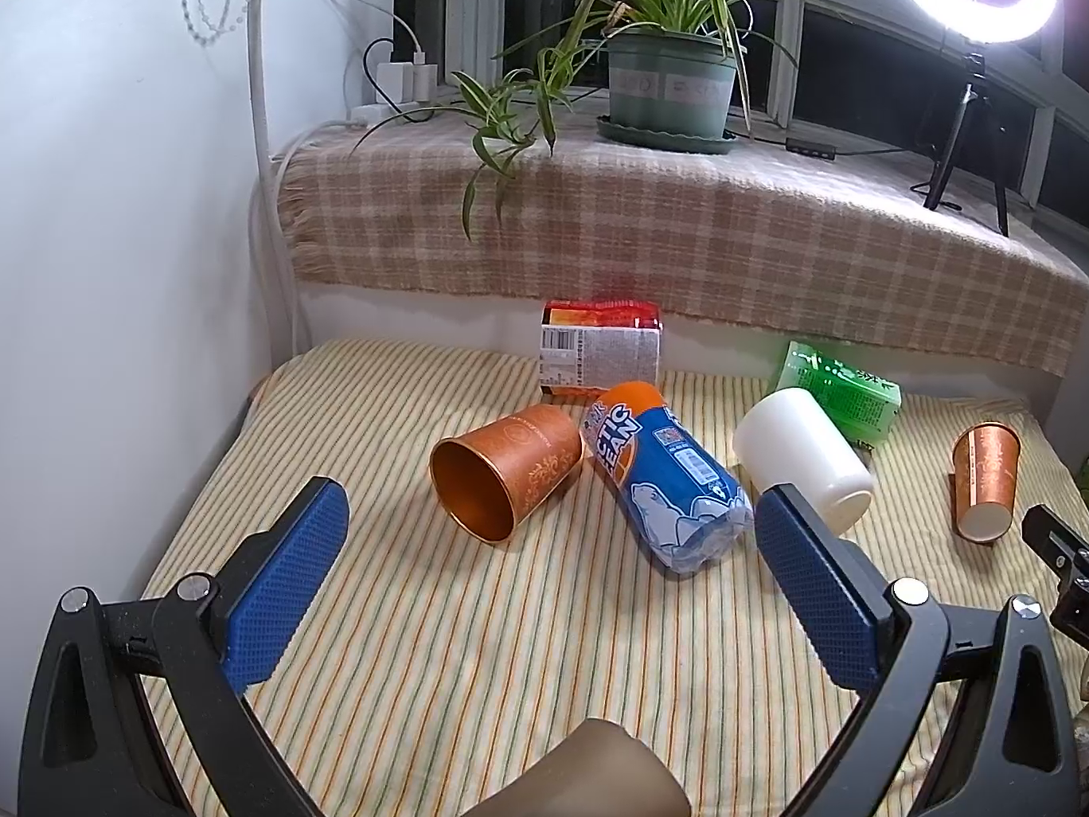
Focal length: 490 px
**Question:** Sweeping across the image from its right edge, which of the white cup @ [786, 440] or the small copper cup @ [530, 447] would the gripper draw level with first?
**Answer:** The white cup.

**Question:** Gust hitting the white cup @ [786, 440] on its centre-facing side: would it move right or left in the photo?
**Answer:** Right.

